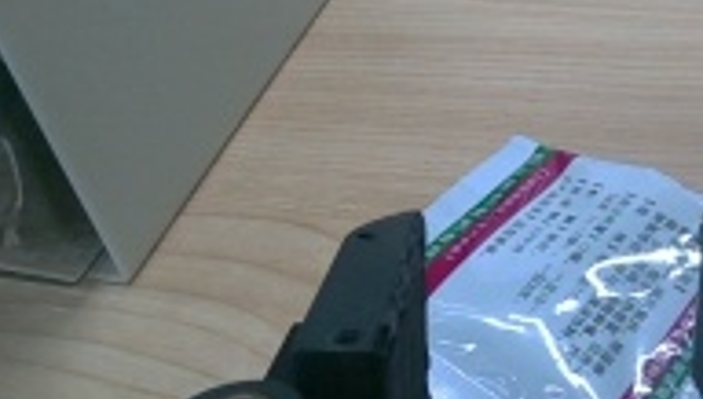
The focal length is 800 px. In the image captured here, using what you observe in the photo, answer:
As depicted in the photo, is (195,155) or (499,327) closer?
(499,327)

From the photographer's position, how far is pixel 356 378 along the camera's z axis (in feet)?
0.235

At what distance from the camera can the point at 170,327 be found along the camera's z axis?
0.649 feet

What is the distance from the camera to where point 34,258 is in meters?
0.205

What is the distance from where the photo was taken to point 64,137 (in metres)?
0.193

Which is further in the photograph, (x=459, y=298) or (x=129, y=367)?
(x=129, y=367)

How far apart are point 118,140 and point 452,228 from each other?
0.085m

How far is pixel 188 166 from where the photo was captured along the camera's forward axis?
0.226 meters

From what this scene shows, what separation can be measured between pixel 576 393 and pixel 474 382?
0.065 feet

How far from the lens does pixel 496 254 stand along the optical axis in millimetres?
167

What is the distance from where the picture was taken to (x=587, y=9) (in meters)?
0.225

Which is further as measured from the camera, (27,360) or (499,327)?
(27,360)

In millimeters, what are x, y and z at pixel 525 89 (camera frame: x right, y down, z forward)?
(47, -29, 210)

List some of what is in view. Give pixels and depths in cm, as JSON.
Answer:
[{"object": "sachet", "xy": [565, 323], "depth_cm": 15.0}]

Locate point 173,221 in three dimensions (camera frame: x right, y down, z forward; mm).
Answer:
(-46, 6, 223)

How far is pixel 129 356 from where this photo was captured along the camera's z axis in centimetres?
19.7

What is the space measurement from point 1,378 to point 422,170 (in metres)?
0.113

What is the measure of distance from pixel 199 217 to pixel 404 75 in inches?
2.74
